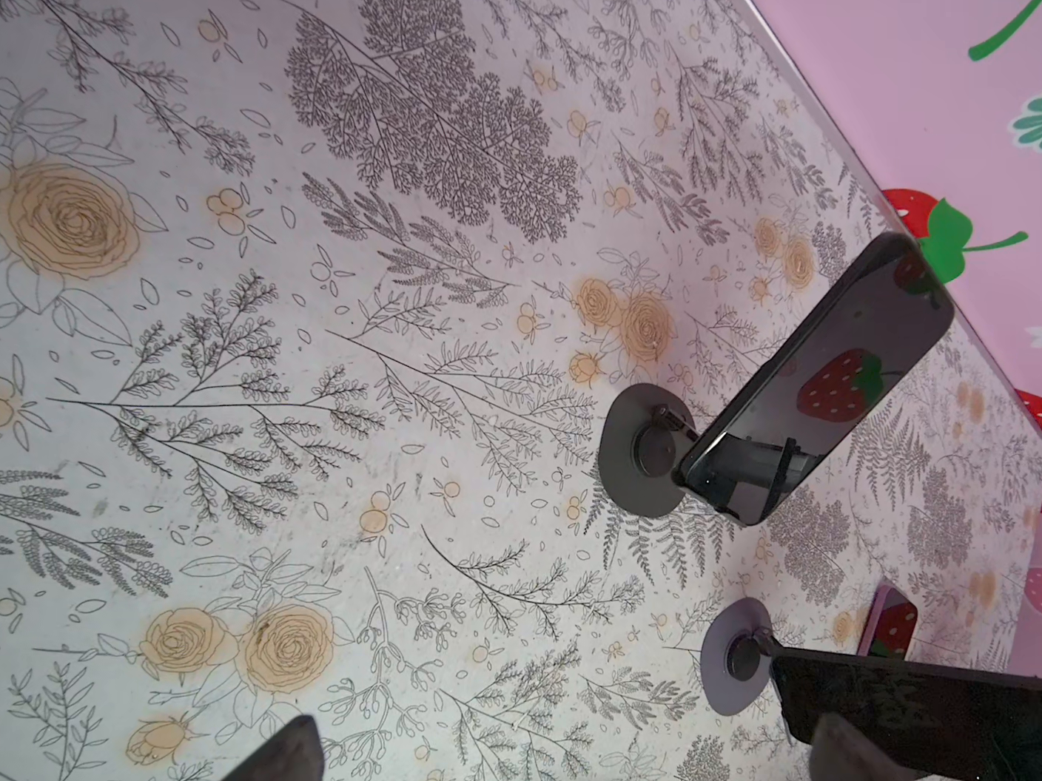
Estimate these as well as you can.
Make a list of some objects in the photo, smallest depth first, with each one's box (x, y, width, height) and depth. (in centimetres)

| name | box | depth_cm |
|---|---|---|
| black smartphone | [673, 233, 281, 292] | 23.4 |
| round black phone stand | [598, 383, 99, 135] | 32.0 |
| round black phone stand | [699, 598, 72, 117] | 36.8 |
| black smartphone | [857, 579, 61, 80] | 47.1 |

